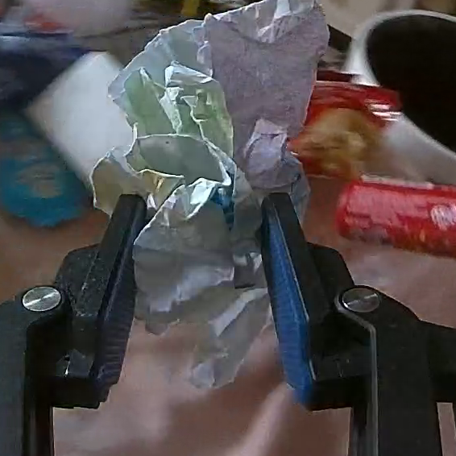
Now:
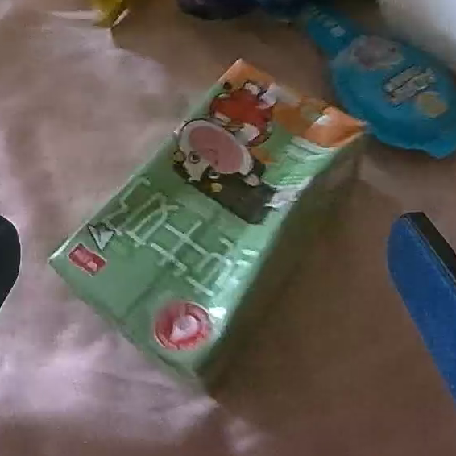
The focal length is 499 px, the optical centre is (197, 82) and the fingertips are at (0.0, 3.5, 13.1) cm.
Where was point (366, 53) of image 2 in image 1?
[21, 148]
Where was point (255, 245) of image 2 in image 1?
out of view
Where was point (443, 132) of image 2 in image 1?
[49, 209]
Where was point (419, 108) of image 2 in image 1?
[35, 190]
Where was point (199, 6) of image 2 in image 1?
out of view
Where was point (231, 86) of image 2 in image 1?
out of view
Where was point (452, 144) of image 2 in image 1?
[52, 219]
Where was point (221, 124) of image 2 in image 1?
out of view
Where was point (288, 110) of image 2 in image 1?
out of view
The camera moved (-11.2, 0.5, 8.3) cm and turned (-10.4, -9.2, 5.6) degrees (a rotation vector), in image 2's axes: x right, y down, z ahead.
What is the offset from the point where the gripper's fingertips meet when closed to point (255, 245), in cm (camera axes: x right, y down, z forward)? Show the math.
In image 1: out of view, so can't triangulate
Depth by eye ≈ 11.7 cm
Right of the camera ≈ 1.4 cm
Down from the camera ≈ 4.0 cm
From the fingertips = (right, down, depth) − fingertips = (1.4, 4.0, 11.7) − (0.0, 3.5, 13.1) = (1.4, 0.5, -1.4) cm
Would the fingertips close on that exact spot? yes
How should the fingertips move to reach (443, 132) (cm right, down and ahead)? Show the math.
In image 1: (49, 209)
Lens distortion: too large to triangulate
Depth by eye ≈ 15.6 cm
Right of the camera ≈ 8.4 cm
Down from the camera ≈ 1.7 cm
From the fingertips = (right, down, depth) − fingertips = (8.4, 1.7, 15.6) − (0.0, 3.5, 13.1) = (8.4, -1.8, 2.5) cm
Would the fingertips close on that exact spot? no
